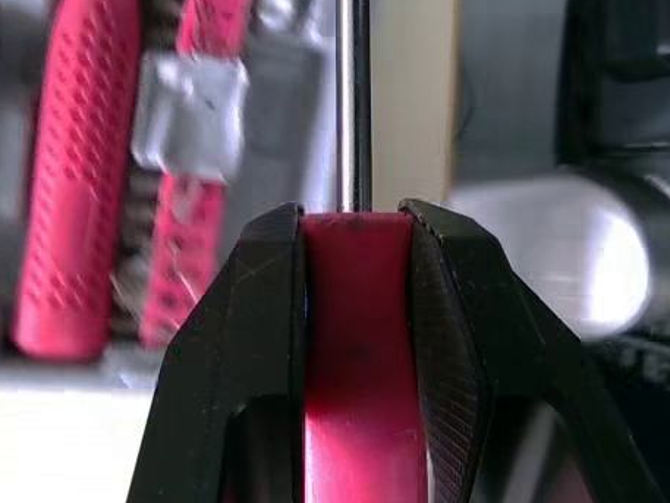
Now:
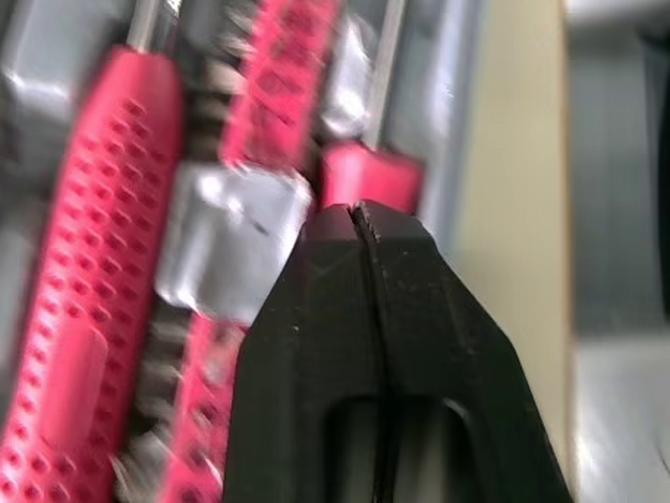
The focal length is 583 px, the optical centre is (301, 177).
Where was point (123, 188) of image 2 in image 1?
[97, 75]
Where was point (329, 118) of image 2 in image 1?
[262, 13]
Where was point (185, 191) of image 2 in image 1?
[149, 77]
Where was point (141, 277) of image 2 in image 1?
[118, 145]
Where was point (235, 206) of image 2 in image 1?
[190, 88]
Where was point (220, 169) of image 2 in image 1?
[176, 59]
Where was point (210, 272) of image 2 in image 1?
[173, 140]
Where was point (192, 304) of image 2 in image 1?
[161, 166]
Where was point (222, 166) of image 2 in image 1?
[177, 56]
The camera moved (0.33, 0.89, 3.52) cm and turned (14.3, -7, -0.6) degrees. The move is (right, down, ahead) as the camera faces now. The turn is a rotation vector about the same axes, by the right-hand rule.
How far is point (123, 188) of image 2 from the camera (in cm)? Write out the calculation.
Same point in image 1: (97, 75)
Lens distortion: small
With the camera's turn undone = (97, 75) rotated by (-14.3, 7, 0.6) degrees = (177, 221)
Disparity in x = 177 − 123 = 54 px
Pixels from centre = 177 − 301 = -124 px
Depth = (focal length × move right − pixels from centre × move ahead) ÷ disparity = (583 × 0.33 − (-124) × 3.52) ÷ 54 = (192.39 − (-436.48)) ÷ 54 = 628.87 ÷ 54 = 11.6 cm
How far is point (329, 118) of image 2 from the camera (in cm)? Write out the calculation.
Same point in image 1: (262, 13)
Lens distortion: small
With the camera's turn undone = (262, 13) rotated by (-14.3, 7, 0.6) degrees = (335, 163)
Disparity in y = 163 − 118 = 45 px
Pixels from centre = 163 − 177 = -14 px
Depth = (focal length × move down − pixels from centre × move ahead) ÷ disparity = (583 × 0.89 − (-14) × 3.52) ÷ 45 = (518.87 − (-49.28)) ÷ 45 = 568.15 ÷ 45 = 12.6 cm
